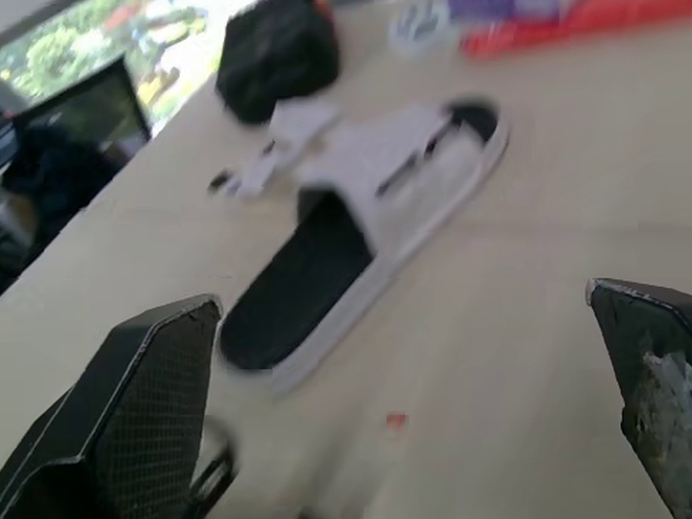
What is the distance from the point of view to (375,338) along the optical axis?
335 mm

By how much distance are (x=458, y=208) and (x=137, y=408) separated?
0.31 metres

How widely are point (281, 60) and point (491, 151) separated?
0.31 metres

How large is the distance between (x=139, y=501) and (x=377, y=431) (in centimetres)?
23.6

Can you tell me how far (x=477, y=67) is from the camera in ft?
1.58

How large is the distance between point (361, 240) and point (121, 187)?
0.49 meters

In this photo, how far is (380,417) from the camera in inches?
11.69

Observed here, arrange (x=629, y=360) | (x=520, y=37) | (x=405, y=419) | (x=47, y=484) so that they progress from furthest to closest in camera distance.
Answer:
(x=520, y=37), (x=405, y=419), (x=629, y=360), (x=47, y=484)

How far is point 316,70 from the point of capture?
0.60 meters

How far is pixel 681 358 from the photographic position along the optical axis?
72 mm

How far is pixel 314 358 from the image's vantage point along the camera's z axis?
32.7 centimetres

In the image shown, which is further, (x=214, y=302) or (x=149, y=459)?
(x=214, y=302)

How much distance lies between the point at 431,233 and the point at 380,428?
4.97 inches

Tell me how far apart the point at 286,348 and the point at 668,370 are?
0.27 meters

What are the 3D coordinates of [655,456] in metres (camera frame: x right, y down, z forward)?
(0.045, 0.029, 0.079)

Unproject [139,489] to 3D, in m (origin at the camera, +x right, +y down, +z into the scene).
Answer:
(-0.025, 0.028, 0.068)

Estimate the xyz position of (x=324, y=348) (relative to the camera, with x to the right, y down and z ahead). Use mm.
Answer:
(-13, 53, 329)

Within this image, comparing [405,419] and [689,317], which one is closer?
[689,317]

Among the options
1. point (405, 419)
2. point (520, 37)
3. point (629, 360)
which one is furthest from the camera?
point (520, 37)

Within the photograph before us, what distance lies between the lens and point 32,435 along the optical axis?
0.06m

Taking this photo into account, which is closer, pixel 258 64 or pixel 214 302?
pixel 214 302

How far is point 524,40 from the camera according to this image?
0.46 m

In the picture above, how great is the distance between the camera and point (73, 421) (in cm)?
6.3
